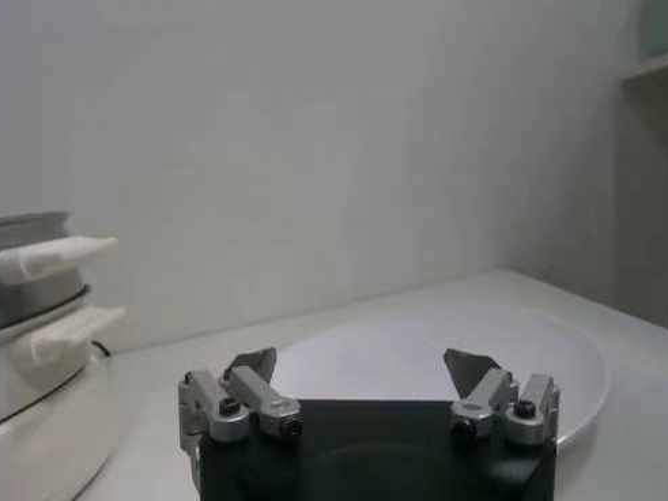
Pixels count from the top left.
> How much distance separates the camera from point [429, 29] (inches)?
Close to 26.9 in.
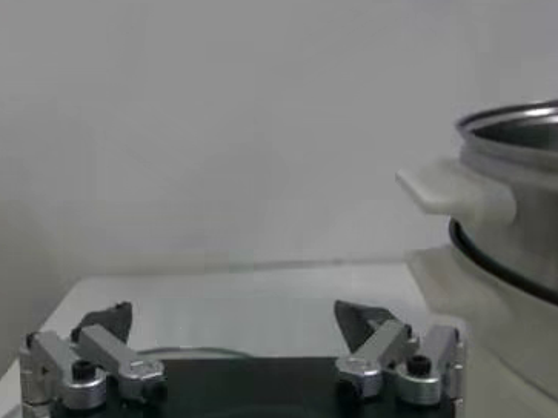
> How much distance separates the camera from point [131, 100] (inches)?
Close to 24.4 in.
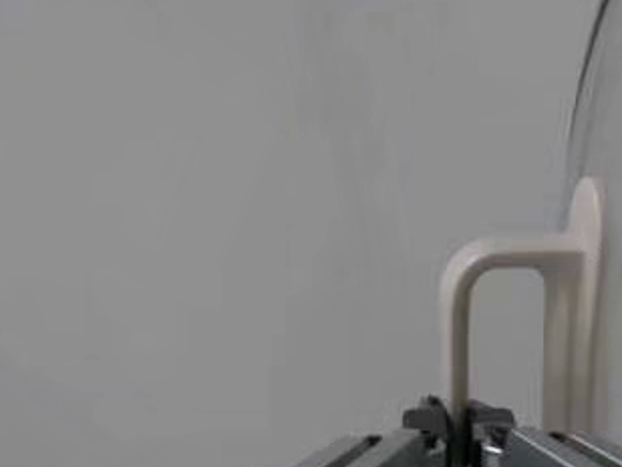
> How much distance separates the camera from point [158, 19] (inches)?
Close to 22.7 in.
